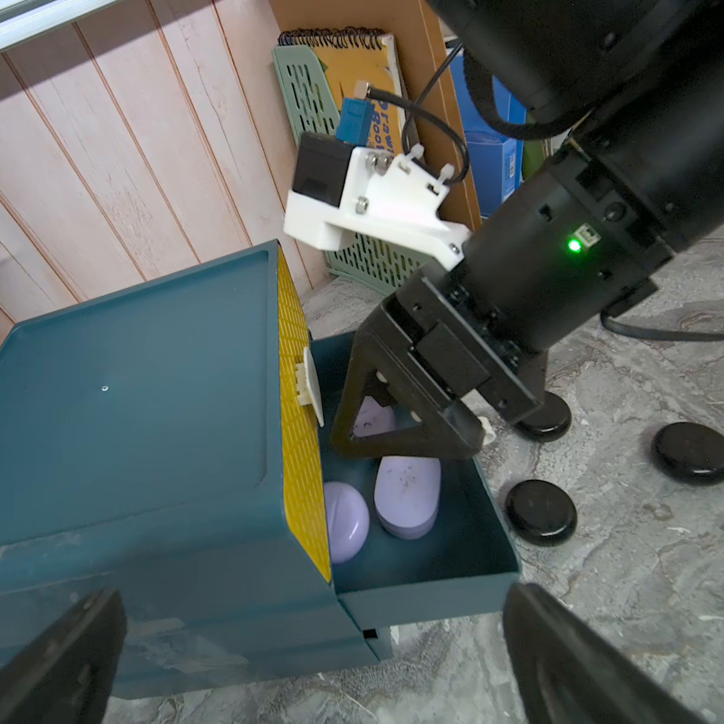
Where's the teal drawer at x=450, y=581 relative to the claw, left or right? Answer: For the teal drawer at x=450, y=581, it's right.
What's the along-axis gap between the gripper tips and the teal drawer at x=450, y=581? Answer: I'd say 66 millimeters.
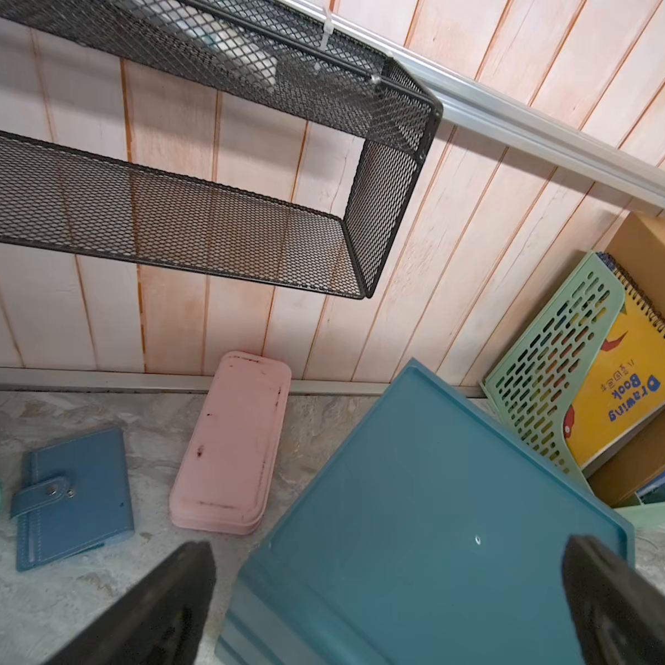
Where's the pink case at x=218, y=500 relative to the claw, left or right? Answer: For the pink case, it's left.
What's the along-axis gap between the gripper tips and the pink case? Answer: I'd say 196 millimeters.
